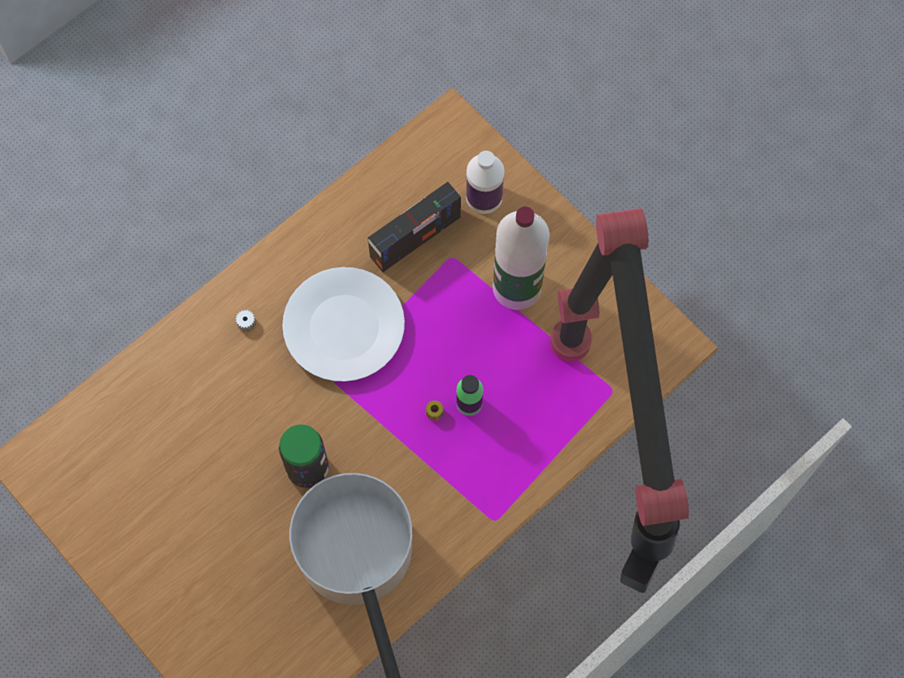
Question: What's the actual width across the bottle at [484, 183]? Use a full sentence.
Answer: Measured across, the bottle at [484, 183] comes to 6 cm.

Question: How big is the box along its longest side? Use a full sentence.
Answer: Physically, the box is about 19 cm in length.

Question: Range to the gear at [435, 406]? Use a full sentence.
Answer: From the viewpoint of this photo, the gear at [435, 406] is 274 cm away.

